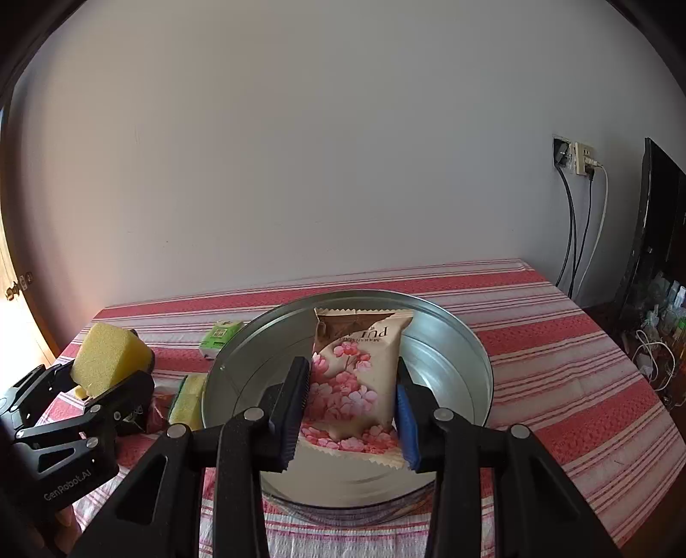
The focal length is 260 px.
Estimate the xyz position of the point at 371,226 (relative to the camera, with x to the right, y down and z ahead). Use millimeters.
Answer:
(46, -123, 465)

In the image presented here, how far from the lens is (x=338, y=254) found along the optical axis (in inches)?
19.22

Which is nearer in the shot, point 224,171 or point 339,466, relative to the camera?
point 339,466

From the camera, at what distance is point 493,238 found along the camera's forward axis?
0.48m

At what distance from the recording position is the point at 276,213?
44.6cm

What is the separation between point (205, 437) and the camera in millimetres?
66

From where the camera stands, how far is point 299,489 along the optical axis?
17.1 centimetres

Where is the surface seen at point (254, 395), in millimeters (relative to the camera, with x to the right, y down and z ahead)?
(-99, 109, 263)

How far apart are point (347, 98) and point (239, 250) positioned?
1.109ft

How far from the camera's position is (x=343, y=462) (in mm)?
193

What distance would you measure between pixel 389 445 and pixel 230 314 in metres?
0.40

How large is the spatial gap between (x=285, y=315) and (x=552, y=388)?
1.075 feet

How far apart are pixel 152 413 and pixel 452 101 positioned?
63.8 cm

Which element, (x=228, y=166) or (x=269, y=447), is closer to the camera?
(x=269, y=447)

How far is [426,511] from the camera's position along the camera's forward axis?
14.8 centimetres

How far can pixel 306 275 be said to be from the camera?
0.51 m

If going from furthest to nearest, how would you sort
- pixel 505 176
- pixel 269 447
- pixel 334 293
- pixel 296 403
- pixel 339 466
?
1. pixel 505 176
2. pixel 334 293
3. pixel 339 466
4. pixel 296 403
5. pixel 269 447

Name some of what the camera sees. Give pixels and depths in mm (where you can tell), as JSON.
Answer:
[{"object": "sponge", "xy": [107, 356]}, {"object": "green-and-white packet", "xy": [221, 337]}, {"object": "tin", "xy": [450, 344], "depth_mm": 273}, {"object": "flowered snack packet", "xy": [356, 378], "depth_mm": 101}]
